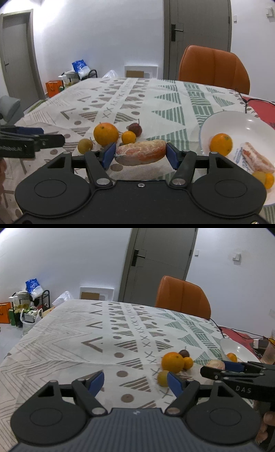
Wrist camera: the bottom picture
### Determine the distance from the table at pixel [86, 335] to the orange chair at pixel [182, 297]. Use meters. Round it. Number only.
0.76

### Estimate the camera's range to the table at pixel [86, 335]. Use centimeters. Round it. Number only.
26

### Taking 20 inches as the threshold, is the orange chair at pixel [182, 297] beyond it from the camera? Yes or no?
yes

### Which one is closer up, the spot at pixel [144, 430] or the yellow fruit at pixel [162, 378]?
spot at pixel [144, 430]

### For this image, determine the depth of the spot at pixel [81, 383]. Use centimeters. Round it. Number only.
9

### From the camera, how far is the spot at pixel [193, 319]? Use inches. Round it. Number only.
21

